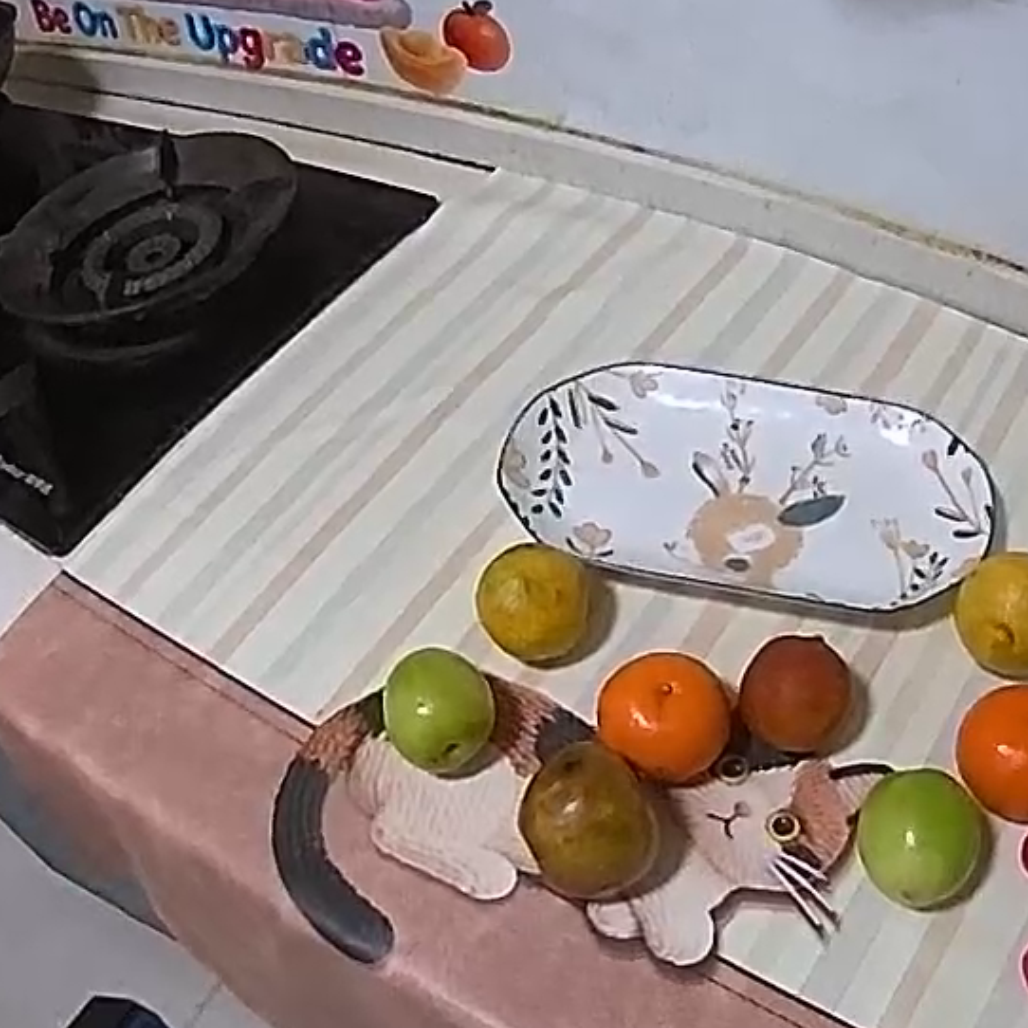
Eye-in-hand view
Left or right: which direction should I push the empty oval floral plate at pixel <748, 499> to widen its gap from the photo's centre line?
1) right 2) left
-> 1) right
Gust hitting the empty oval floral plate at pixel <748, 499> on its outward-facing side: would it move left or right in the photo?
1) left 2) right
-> 1) left
